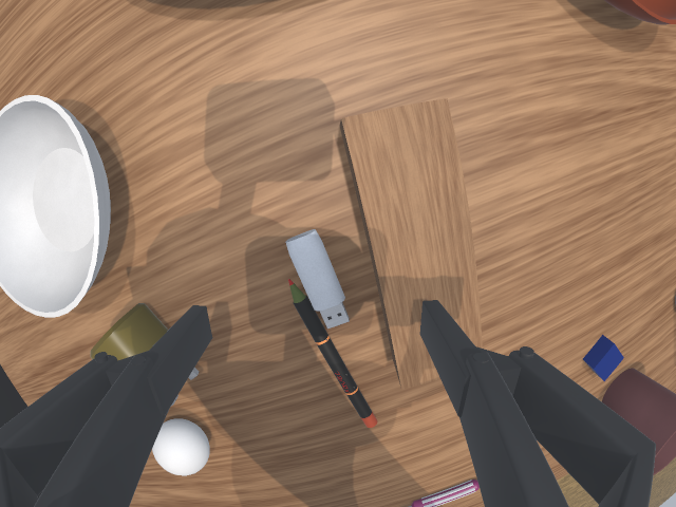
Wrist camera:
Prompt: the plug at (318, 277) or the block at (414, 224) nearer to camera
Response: the block

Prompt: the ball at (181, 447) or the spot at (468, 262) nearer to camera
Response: the spot at (468, 262)

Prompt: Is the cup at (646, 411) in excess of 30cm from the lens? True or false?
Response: false

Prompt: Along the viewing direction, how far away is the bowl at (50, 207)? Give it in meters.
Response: 0.149m

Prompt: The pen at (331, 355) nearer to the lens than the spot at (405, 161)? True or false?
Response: false

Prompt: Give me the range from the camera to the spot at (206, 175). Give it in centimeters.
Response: 15.3cm

